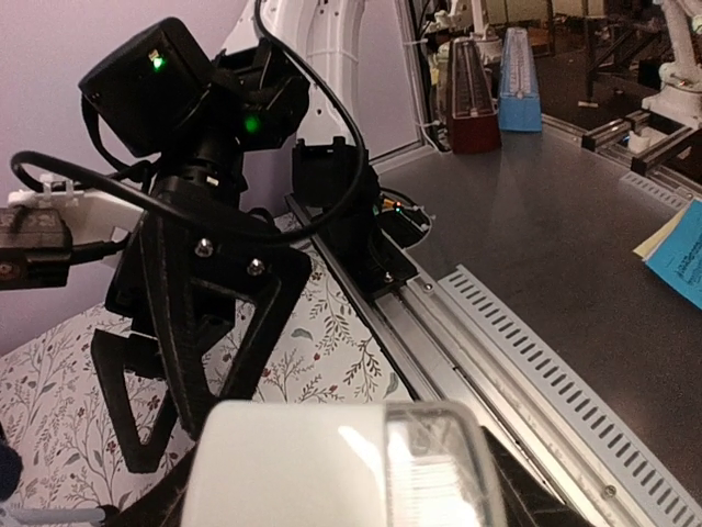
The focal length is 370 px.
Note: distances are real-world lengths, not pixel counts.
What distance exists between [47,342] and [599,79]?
12.919 feet

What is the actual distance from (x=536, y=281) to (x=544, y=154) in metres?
0.32

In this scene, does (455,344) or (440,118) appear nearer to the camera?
(455,344)

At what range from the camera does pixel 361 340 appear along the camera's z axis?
1.229ft

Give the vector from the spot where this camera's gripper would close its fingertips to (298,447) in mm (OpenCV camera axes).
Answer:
(-10, -14, -25)

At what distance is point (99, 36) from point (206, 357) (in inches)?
18.58

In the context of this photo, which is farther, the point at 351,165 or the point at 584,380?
the point at 351,165

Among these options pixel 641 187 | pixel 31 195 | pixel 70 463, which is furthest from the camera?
pixel 641 187

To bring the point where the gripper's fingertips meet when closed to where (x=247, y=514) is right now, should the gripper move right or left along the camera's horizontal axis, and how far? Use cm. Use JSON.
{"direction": "left", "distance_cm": 1.9}

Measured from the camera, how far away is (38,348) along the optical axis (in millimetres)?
487

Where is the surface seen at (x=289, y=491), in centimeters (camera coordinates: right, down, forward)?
(-1.1, 4.4, 6.1)

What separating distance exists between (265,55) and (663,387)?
428mm

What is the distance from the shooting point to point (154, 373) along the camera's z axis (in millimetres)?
186

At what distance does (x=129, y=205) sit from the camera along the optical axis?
0.15 metres

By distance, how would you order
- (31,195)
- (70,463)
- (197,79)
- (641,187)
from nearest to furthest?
(31,195) → (197,79) → (70,463) → (641,187)

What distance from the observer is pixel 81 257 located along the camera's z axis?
0.461ft

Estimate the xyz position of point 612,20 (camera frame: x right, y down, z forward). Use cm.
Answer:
(238.4, -214.0, 229.9)

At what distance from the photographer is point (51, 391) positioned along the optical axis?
404 millimetres

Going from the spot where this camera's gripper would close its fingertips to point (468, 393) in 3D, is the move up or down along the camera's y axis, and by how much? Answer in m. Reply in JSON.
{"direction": "down", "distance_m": 0.065}

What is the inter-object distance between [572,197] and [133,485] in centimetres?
65.0

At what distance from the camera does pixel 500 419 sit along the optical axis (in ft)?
0.89

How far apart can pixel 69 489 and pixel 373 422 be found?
0.44 metres

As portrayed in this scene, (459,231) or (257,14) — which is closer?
(257,14)

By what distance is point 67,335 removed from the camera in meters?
0.50

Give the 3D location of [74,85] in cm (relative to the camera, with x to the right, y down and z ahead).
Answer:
(-40.1, -25.4, 40.6)

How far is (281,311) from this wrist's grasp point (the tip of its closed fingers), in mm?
58

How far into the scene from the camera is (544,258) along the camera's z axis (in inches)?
15.52
